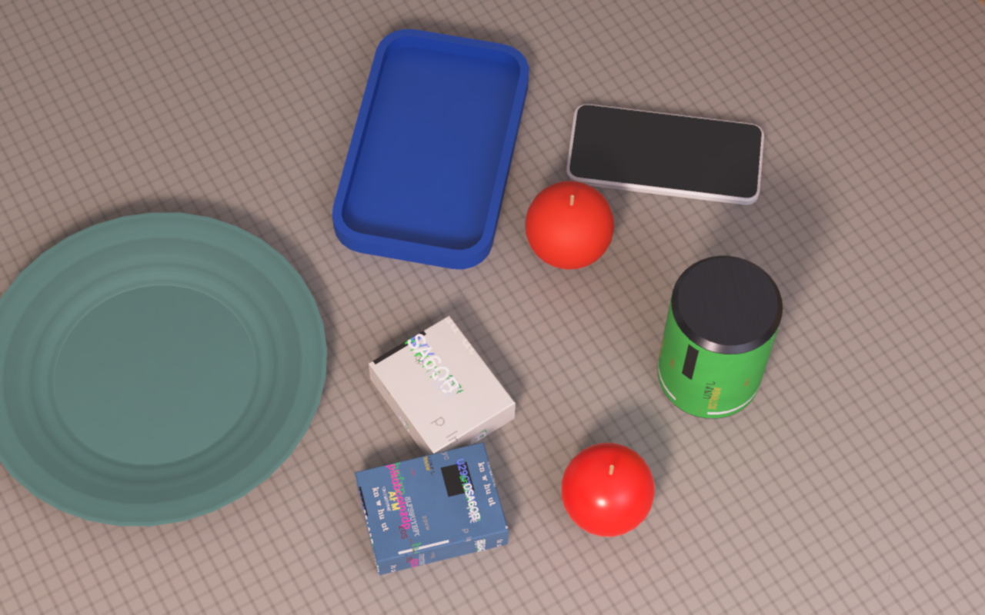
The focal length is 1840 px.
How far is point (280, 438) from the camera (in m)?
1.27
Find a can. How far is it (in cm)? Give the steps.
Pixel: (718, 336)
Opposite edges: (667, 320), (769, 353)
Size in the image = sqrt((769 - 667)^2 + (353 - 320)^2) = 107 px
Actual size ≈ 7.1 cm
Distance = focal length * actual size / size in the image = 1840 * 7.1 / 107 = 122.1 cm
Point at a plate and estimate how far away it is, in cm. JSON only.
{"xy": [155, 369], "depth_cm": 130.4}
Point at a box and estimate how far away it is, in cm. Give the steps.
Pixel: (432, 508)
Opposite edges: (365, 524), (497, 492)
Size in the image = sqrt((497 - 365)^2 + (524 - 492)^2) = 136 px
Actual size ≈ 9.1 cm
Distance = focal length * actual size / size in the image = 1840 * 9.1 / 136 = 123.1 cm
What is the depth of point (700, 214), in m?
1.37
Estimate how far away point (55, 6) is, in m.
1.46
